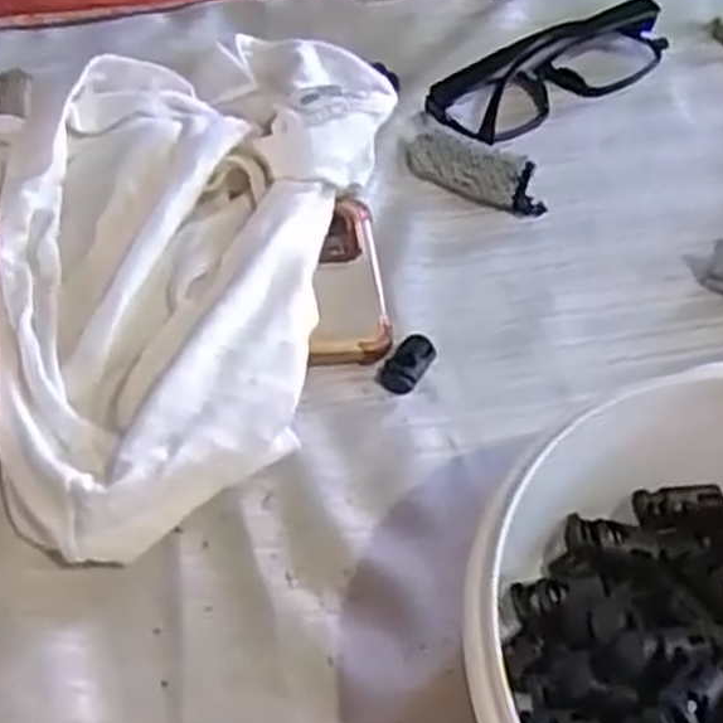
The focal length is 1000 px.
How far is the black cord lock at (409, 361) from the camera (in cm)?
38.7
